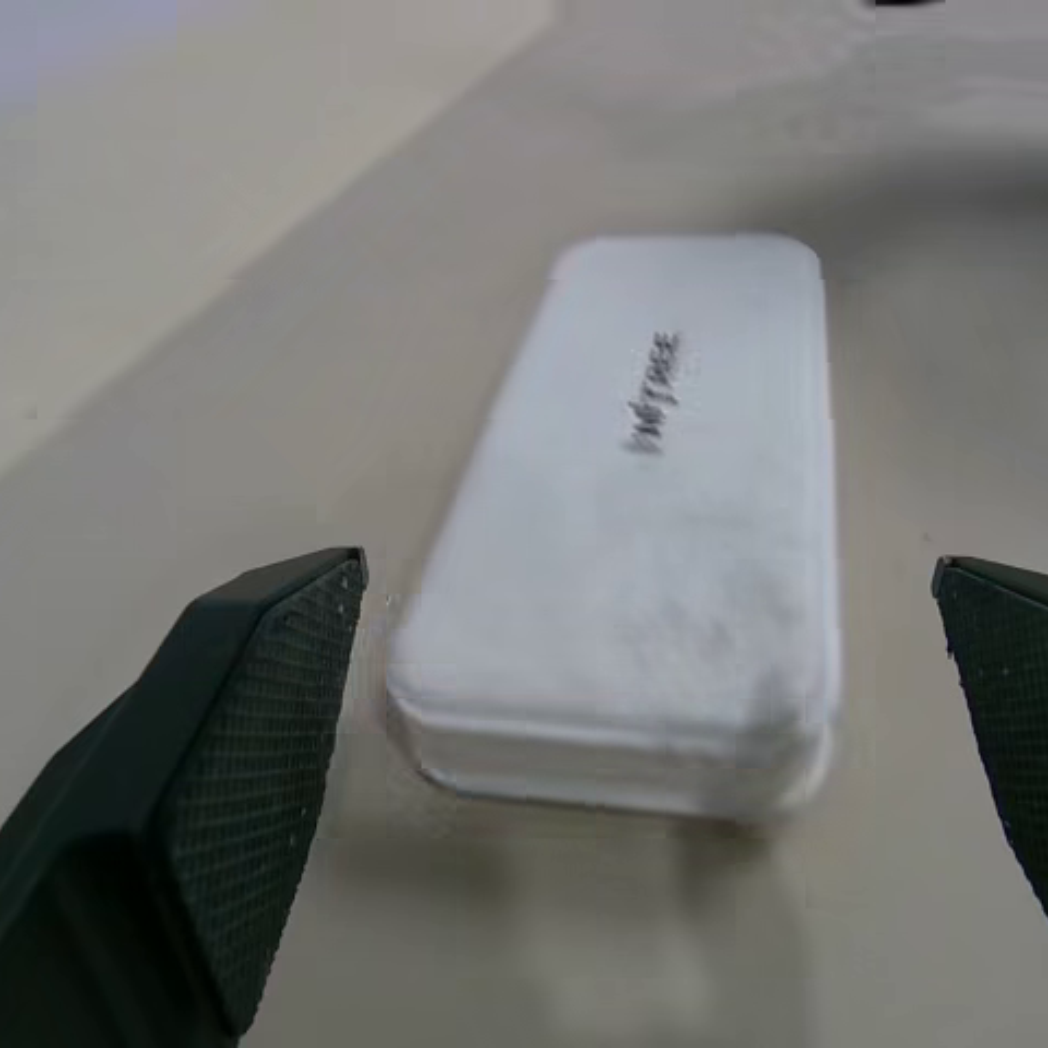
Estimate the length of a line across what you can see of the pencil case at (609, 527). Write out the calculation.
Real span ≈ 7.3 cm
Opposite edges: (442, 527), (837, 527)
Span in pixels = 837 - 442 = 395 px
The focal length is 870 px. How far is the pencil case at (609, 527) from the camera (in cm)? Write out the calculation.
Depth = focal length · real span / span in pixels = 870 · 7.3 / 395 = 16.1 cm
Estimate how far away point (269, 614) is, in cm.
7.5
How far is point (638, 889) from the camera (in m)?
0.139
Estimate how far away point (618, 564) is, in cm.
15.1
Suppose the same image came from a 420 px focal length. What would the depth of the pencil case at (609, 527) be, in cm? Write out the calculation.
Depth = focal length · real span / span in pixels = 420 · 7.3 / 395 = 7.8 cm
